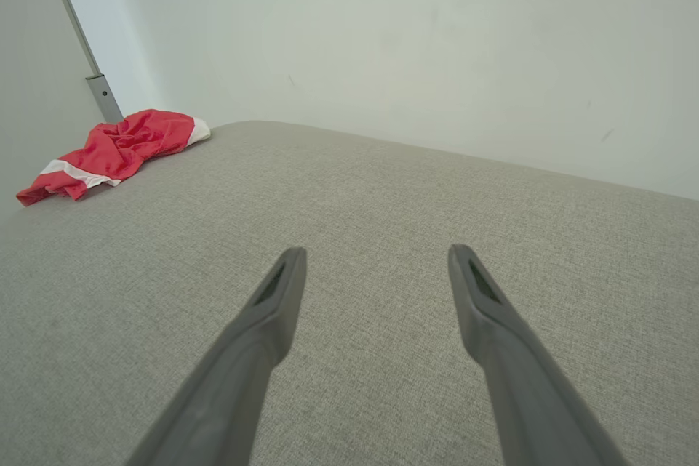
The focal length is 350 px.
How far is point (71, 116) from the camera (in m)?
0.849
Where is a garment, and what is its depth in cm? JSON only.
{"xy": [116, 153], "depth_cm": 42.5}
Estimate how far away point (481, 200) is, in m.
0.311
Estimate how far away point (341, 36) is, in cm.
60.5
